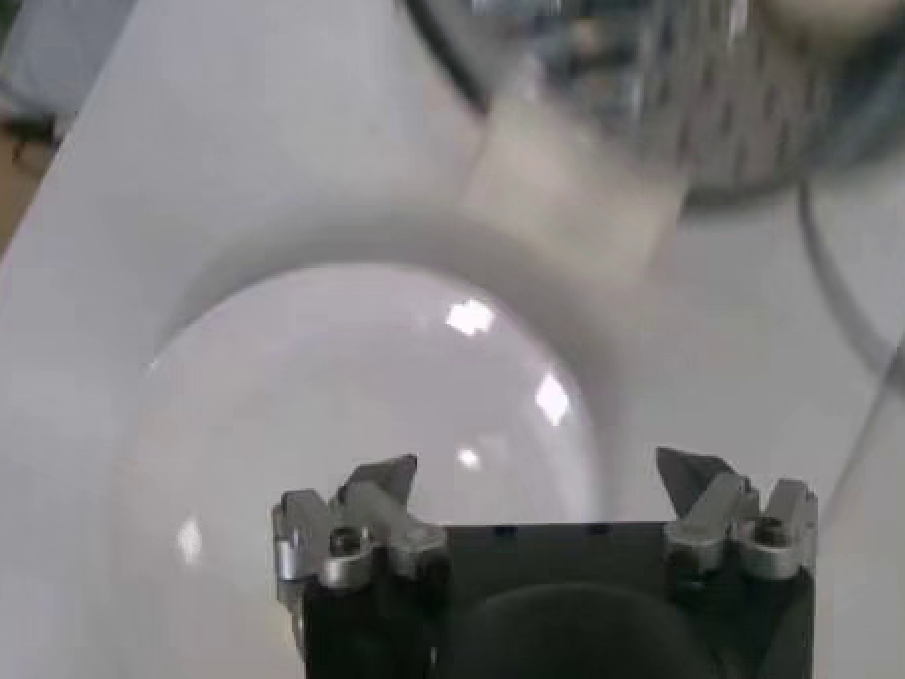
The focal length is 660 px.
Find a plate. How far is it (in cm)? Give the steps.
Location: (362, 362)
Endpoints: (112, 565), (539, 342)
Apparent span = √((539 - 112)² + (565 - 342)²) = 482 px
Physical span ≈ 30.4 cm
Distance from the camera = focal length × physical span / apparent span = 660 × 30.4 / 482 = 41.6 cm
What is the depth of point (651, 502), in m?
0.480
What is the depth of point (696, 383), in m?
0.482
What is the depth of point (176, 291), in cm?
41.1
